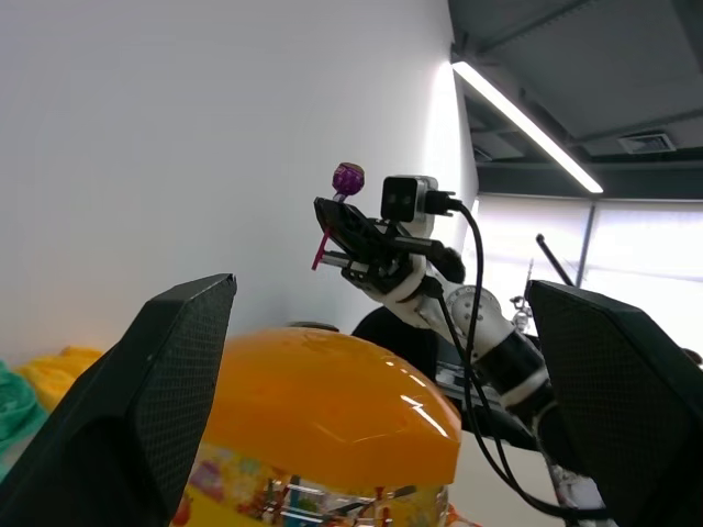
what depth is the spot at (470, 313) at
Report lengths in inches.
Approx. 16.4 inches.
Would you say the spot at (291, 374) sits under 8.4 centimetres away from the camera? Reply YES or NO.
NO.
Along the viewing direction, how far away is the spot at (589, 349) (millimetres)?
Approx. 77 millimetres.
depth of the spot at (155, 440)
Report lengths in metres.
Approx. 0.062 metres.
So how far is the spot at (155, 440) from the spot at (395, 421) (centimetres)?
Approx. 12.0 centimetres.
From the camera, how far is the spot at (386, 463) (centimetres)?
Approx. 16.0 centimetres.
